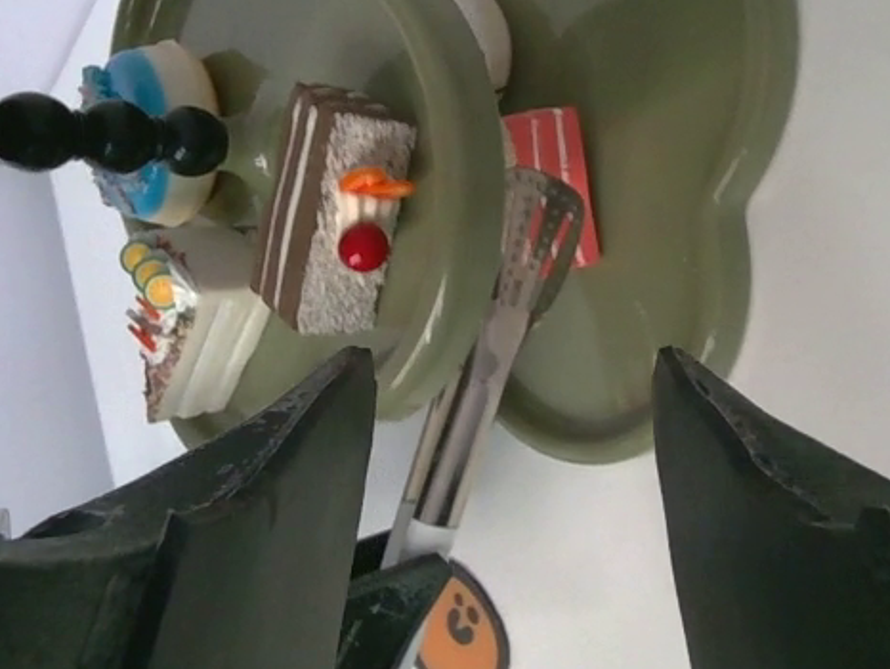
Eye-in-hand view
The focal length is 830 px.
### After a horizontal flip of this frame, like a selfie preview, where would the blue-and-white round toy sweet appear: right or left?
right

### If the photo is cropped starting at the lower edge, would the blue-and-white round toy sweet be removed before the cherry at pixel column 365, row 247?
no

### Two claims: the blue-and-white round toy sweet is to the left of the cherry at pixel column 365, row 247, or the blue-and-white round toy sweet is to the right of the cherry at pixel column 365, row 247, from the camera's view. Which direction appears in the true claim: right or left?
left

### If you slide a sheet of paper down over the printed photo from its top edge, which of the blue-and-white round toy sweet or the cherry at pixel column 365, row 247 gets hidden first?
the blue-and-white round toy sweet

